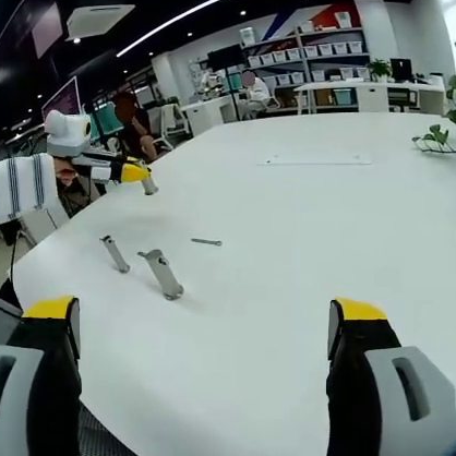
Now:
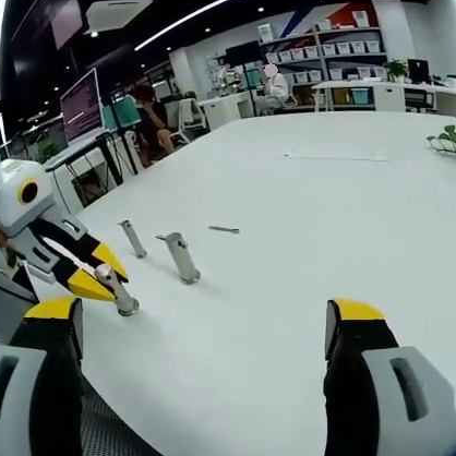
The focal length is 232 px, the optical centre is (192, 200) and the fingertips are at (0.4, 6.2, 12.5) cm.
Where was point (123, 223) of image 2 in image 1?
[105, 238]
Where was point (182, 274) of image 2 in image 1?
[165, 290]
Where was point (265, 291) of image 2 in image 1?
[250, 305]
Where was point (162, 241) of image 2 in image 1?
[142, 258]
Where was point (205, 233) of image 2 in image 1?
[188, 245]
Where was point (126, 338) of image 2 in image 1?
[111, 355]
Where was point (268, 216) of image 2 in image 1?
[252, 226]
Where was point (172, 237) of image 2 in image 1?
[153, 254]
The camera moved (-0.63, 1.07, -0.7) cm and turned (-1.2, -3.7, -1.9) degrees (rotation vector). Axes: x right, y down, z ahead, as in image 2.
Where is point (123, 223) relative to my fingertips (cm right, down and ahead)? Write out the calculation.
Same point in image 1: (105, 238)
Lens distortion: small
Corrected for the turn = (105, 238) rotated by (1.2, 3.7, 1.9) degrees = (121, 230)
Parallax in y = 230 - 223 = 7 px, too small to triangulate
Depth: about 32.1 cm
Right of the camera: about -9.9 cm
Down from the camera: about 3.2 cm
Offset = (right, down, depth) - fingertips = (-9.9, 3.2, 32.1) - (0.4, 6.2, 12.5) = (-10.3, -3.0, 19.6) cm
Would closing now pinch that exact spot? no
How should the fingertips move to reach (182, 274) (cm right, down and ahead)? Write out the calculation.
Same point in image 1: (165, 290)
Lens distortion: small
Corrected for the turn = (165, 290) rotated by (1.2, 3.7, 1.9) degrees = (177, 283)
Parallax in y = 283 - 274 = 9 px, too small to triangulate
Depth: about 26.5 cm
Right of the camera: about -1.2 cm
Down from the camera: about 8.7 cm
Offset = (right, down, depth) - fingertips = (-1.2, 8.7, 26.5) - (0.4, 6.2, 12.5) = (-1.6, 2.5, 14.0) cm
Would closing now pinch that exact spot? no
